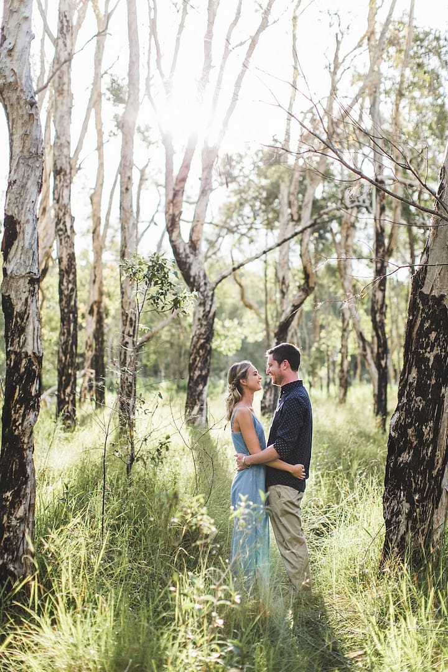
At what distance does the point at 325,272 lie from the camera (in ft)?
102

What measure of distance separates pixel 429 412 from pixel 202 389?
6.50 m

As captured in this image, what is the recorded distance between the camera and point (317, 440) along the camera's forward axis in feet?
30.6

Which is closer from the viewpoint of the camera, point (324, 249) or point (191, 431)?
point (191, 431)

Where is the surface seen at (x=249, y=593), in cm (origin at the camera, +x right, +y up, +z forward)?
(17, -174, 370)

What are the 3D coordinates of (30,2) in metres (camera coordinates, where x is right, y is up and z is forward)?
(-1.40, 2.42, 3.97)

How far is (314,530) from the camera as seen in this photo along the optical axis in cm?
595

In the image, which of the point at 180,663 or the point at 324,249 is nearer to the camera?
the point at 180,663

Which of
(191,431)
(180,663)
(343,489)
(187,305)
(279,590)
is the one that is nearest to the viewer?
(180,663)

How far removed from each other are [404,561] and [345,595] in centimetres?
57

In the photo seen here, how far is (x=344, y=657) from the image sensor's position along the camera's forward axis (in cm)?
362

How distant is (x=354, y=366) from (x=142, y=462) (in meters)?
49.2

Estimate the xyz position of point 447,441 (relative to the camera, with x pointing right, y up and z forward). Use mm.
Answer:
(1701, -804, 4188)

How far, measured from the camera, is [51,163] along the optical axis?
573 inches

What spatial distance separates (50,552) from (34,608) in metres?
0.43

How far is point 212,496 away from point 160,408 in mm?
4817

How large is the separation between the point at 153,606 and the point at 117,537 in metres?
0.98

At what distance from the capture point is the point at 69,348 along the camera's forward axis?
32.2 feet

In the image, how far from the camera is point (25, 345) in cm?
377

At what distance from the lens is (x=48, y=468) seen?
18.9 ft

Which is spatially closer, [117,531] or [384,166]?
[384,166]

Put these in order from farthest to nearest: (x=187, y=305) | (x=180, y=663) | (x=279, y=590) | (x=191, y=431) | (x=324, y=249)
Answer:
(x=324, y=249) > (x=191, y=431) > (x=187, y=305) > (x=279, y=590) > (x=180, y=663)

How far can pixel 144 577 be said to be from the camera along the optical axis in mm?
4090
